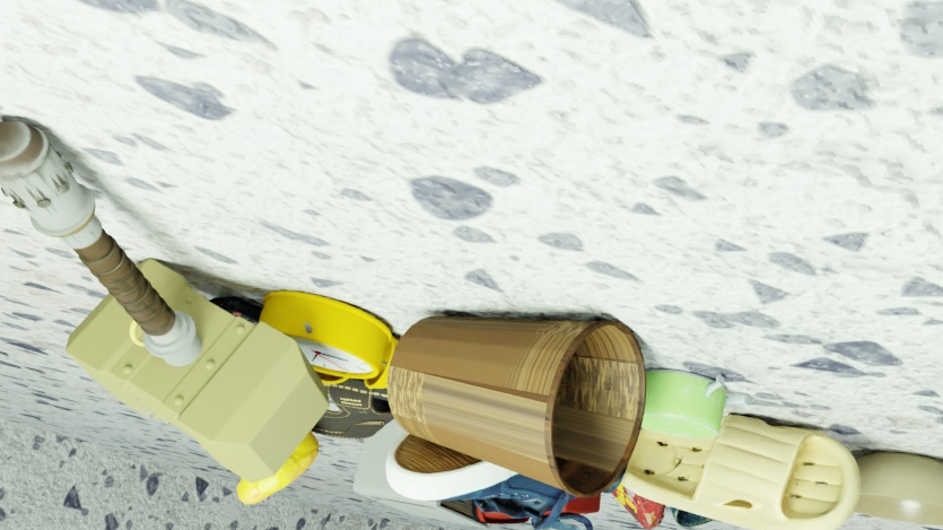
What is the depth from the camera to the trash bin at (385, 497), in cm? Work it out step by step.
Edge pixels: (386, 425), (480, 528)
Real size parallel to the image plane ≈ 19.1 cm
Size in the image = √((480 − 386)² + (528 − 425)²) = 139 px
Focal length ≈ 1040 px
Distance = focal length × real size / size in the image = 1040 × 19.1 / 139 = 142.9 cm
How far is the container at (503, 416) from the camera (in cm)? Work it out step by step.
Edge pixels: (389, 405), (644, 405)
Real size parallel to the image plane ≈ 19.8 cm
Size in the image = 644 − 389 = 255 px
Distance = focal length × real size / size in the image = 1040 × 19.8 / 255 = 80.8 cm
